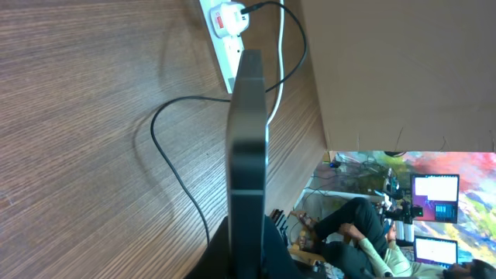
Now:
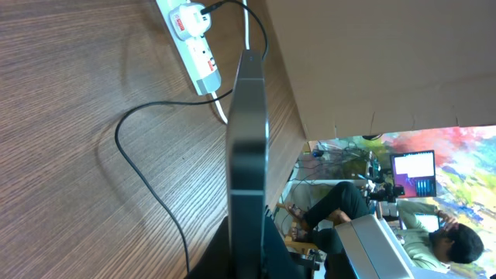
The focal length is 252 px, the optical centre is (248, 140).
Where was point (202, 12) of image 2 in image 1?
[242, 11]
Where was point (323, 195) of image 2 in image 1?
[336, 208]
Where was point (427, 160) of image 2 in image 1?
[450, 184]
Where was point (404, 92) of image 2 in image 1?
[437, 111]
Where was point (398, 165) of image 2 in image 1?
[418, 186]
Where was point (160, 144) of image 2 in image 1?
[187, 137]
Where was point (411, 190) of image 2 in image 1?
[430, 213]
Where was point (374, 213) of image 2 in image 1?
[388, 232]
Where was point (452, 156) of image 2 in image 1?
[478, 184]
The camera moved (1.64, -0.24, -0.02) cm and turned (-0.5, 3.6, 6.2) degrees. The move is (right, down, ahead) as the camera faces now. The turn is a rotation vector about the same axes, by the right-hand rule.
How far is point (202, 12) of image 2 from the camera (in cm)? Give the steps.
Match in image 1: (242, 11)
Lens distortion: small
With the camera's turn undone = (242, 11) rotated by (0.5, -3.6, -6.2) degrees = (212, 10)
Shift in x = 212 - 202 = 10 px
Pixels from centre = 212 - 248 = -36 px
Depth = (focal length × move right - pixels from centre × move ahead) / shift = (252 × 1.64 - (-36) × (-0.02)) / 10 = (413.28 - 0.72) / 10 = 412.56 / 10 = 41.3 cm
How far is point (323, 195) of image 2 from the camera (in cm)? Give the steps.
Match in image 1: (336, 208)
Lens distortion: small
With the camera's turn undone = (336, 208) rotated by (0.5, -3.6, -6.2) degrees = (325, 195)
Shift in x = 325 - 323 = 2 px, too small to triangulate
Estimated depth ≈ 245.6 cm
